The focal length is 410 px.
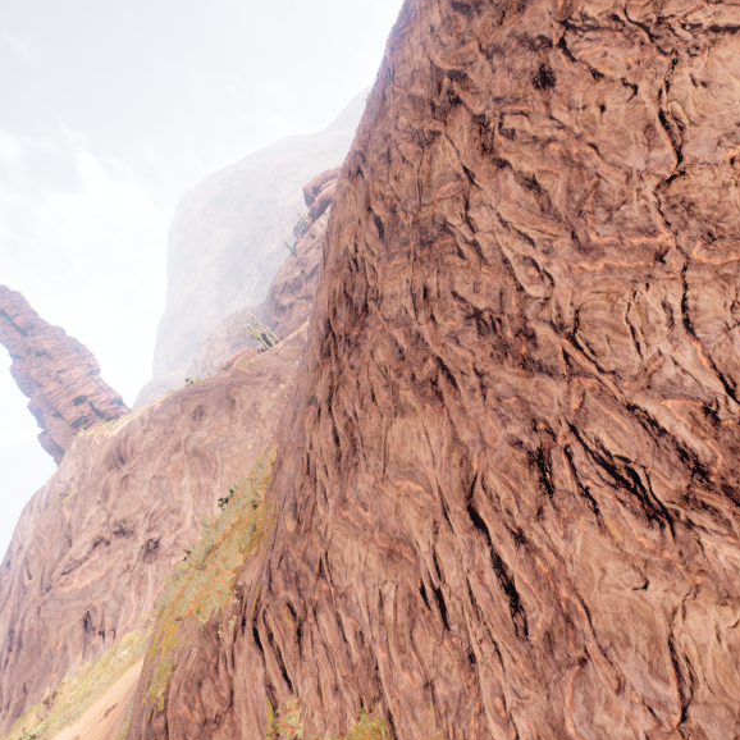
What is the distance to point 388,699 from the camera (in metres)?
4.46

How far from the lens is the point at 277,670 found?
19.5 ft

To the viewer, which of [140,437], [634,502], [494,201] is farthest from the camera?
[140,437]

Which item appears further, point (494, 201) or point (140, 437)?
point (140, 437)

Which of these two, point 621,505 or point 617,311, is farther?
point 617,311

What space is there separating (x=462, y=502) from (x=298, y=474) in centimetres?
365

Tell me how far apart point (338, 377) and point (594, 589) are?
4.71 meters

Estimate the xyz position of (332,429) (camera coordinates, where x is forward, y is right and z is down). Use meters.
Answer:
(6.65, -0.61, 0.95)

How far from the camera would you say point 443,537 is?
438 cm

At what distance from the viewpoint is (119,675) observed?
15558 millimetres

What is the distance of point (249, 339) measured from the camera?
216ft

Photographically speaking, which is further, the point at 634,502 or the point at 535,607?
the point at 535,607

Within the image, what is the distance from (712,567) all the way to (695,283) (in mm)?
1943

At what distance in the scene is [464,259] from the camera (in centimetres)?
498

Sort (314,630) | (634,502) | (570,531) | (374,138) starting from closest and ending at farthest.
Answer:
(634,502)
(570,531)
(314,630)
(374,138)

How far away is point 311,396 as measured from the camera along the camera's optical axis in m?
7.87

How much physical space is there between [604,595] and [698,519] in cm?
86

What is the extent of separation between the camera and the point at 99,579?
2195 cm

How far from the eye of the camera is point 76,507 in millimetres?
26698

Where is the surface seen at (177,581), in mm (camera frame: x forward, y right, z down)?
(9638, -4447, 4867)

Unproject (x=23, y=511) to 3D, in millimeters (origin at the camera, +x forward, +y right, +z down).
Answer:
(40433, -33790, 13716)

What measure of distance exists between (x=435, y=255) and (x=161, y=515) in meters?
22.1

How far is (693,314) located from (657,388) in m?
0.60
